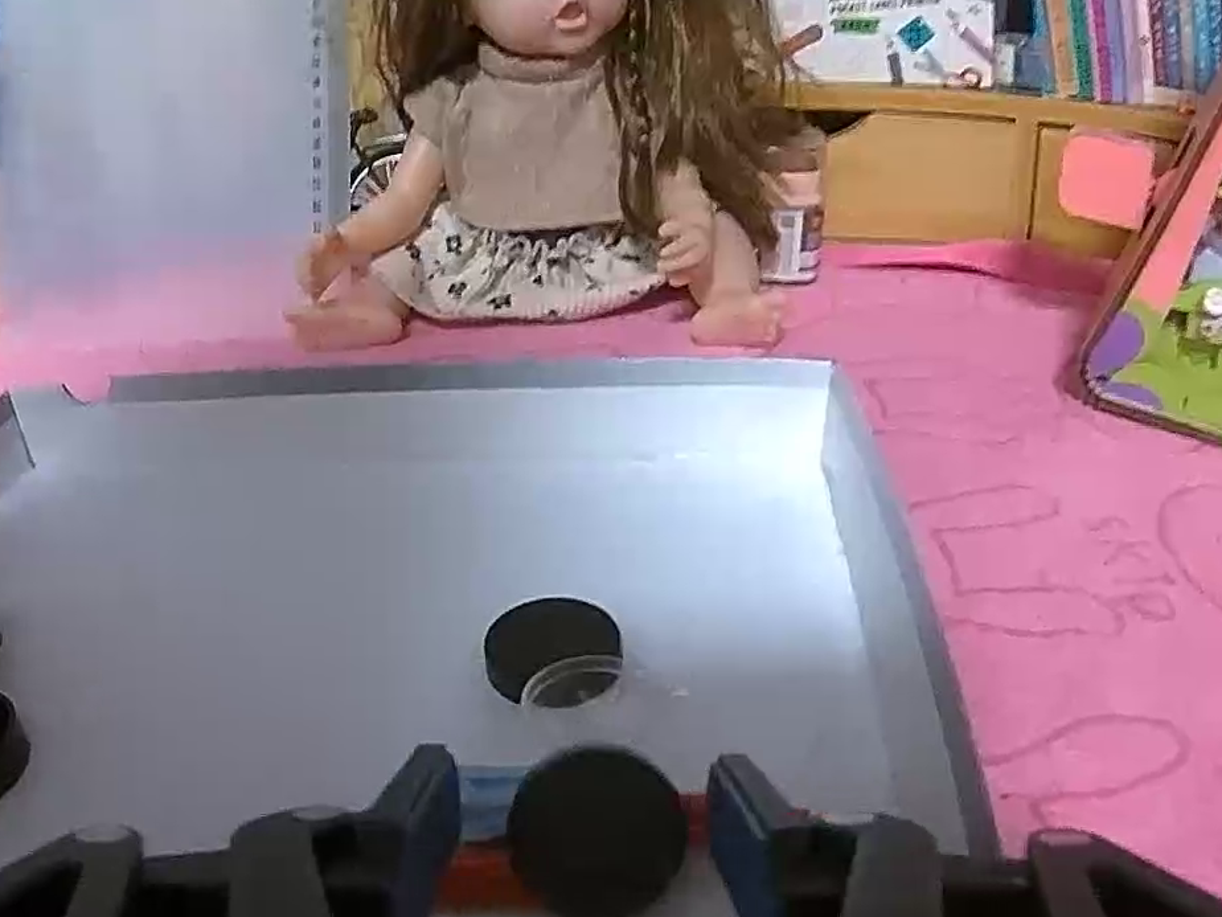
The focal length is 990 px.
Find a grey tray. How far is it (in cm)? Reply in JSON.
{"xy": [247, 582], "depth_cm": 26.9}
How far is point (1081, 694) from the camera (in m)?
0.221
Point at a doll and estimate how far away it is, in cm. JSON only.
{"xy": [578, 64], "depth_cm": 39.2}
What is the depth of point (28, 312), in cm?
46.7
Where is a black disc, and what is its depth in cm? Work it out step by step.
Position in the image: (593, 815)
Opposite edges: (507, 835), (687, 835)
Size in pixels = 687 - 507 = 180 px
Real size ≈ 3.2 cm
Distance from the camera = focal length * real size / size in pixels = 990 * 3.2 / 180 = 17.6 cm
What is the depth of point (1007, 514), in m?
0.288
